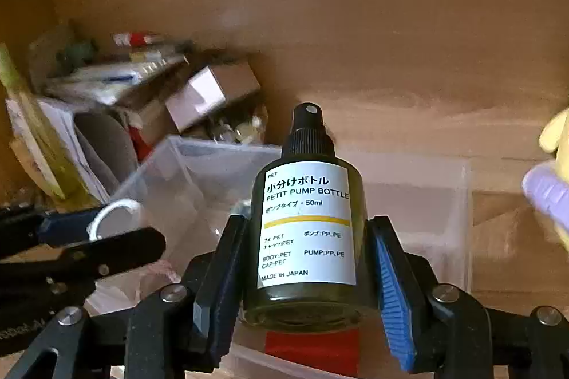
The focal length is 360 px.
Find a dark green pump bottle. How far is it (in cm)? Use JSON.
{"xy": [310, 280], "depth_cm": 8.9}
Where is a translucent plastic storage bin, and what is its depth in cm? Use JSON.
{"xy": [189, 184], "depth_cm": 33.6}
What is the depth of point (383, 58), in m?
0.319
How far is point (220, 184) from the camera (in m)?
0.326
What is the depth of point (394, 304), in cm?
8.1
